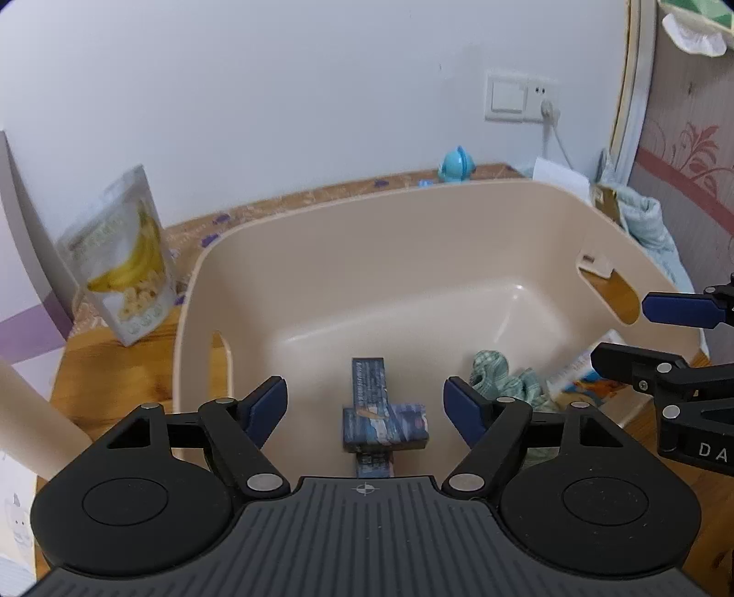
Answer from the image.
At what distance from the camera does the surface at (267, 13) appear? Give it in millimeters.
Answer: 315mm
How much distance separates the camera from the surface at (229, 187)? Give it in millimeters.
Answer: 474mm
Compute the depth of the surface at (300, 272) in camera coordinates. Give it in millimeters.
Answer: 267mm
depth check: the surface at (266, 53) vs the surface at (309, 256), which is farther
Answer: the surface at (266, 53)
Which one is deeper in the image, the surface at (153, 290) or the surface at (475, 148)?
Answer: the surface at (475, 148)
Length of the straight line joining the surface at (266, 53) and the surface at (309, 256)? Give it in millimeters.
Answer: 324mm
